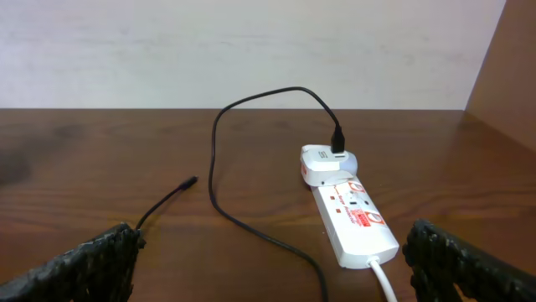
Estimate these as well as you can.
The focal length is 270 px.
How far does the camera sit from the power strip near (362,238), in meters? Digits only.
0.274
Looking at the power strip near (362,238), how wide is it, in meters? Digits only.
0.061
